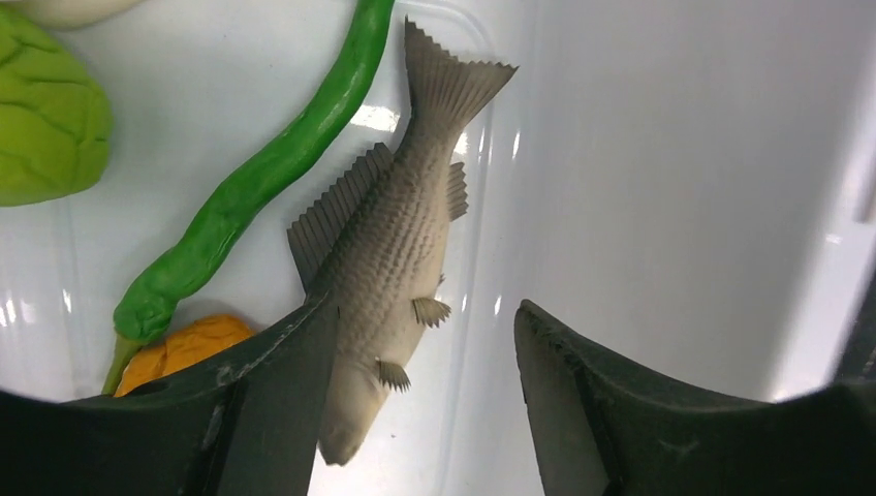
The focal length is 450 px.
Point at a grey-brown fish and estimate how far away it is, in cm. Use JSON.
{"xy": [369, 235], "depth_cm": 20.6}
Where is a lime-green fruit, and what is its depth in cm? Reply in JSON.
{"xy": [56, 113], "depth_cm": 14.6}
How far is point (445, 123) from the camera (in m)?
0.204
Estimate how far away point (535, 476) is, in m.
0.247
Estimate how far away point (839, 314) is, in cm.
12.2
